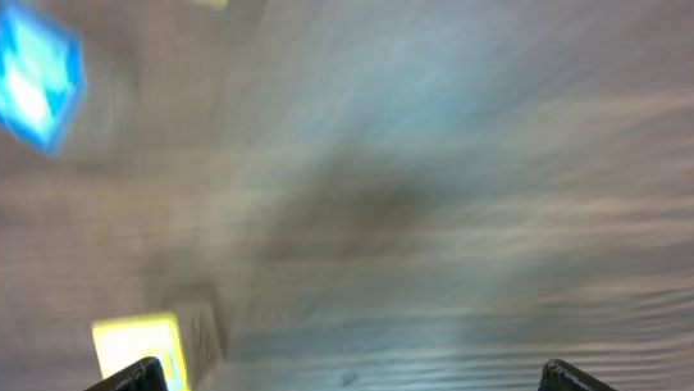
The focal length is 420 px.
* **gripper tip distance to the yellow block at pixel 138,337:** 0.082 meters.
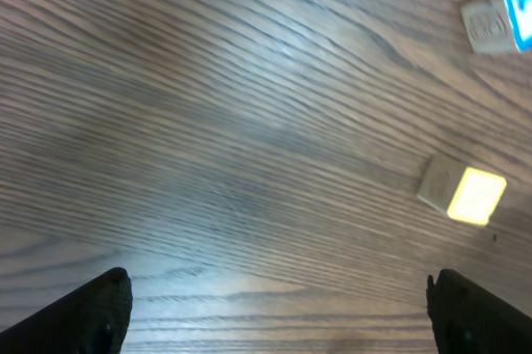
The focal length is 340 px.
* **gripper tip distance to the block at pixel 461,189:** 0.138 meters.
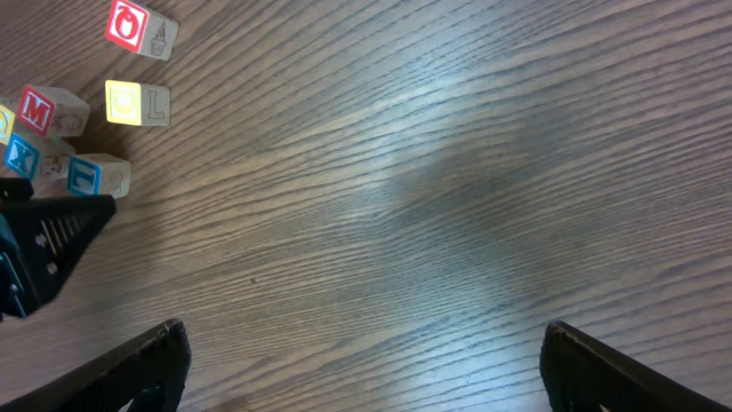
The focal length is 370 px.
* **gripper tip distance to the yellow block at pixel 122,90:** 0.267 meters.
